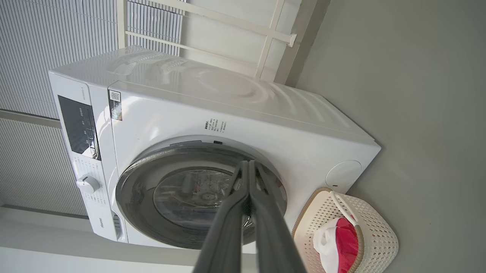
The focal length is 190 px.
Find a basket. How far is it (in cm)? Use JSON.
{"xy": [328, 211], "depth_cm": 62.1}
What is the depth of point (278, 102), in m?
0.592
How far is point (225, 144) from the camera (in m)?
0.467
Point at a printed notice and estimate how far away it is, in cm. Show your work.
Position in the image: (215, 125)
Edges: (205, 122), (225, 127)
Apparent span = sqrt((225 - 205)**2 + (127 - 122)**2) = 21 px
Physical span ~ 4.9 cm
Depth = focal length * physical span / apparent span = 190 * 4.9 / 21 = 44.3 cm
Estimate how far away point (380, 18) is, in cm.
61.4
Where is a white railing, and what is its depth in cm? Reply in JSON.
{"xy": [272, 34], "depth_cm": 118.0}
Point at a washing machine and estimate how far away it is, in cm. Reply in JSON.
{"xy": [168, 116], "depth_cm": 42.8}
